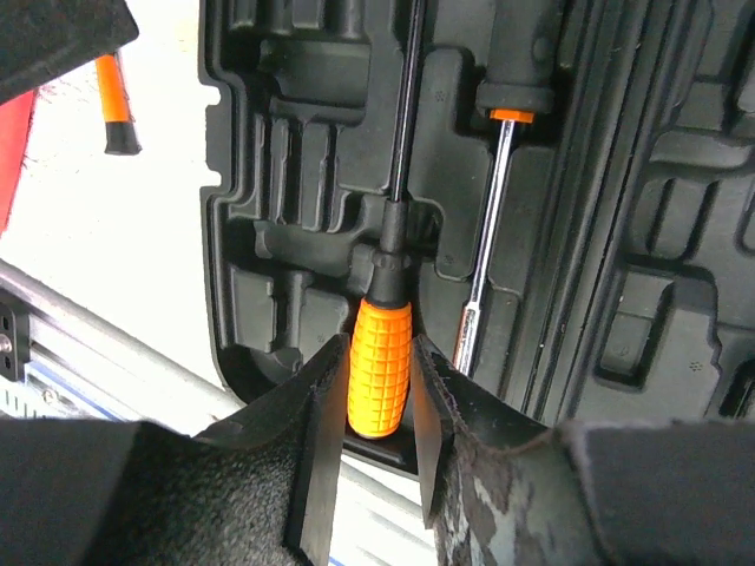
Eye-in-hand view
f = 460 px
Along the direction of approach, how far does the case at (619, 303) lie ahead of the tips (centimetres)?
1.0
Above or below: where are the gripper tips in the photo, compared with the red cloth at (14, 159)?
below
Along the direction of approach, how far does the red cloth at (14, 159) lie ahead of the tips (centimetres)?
15.8
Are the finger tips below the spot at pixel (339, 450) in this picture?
no
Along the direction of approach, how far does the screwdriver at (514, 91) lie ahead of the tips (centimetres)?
5.8
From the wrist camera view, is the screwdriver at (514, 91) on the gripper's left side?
no
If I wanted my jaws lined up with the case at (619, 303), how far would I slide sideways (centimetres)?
right by 7.7
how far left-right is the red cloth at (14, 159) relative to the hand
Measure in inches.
left by 8.9
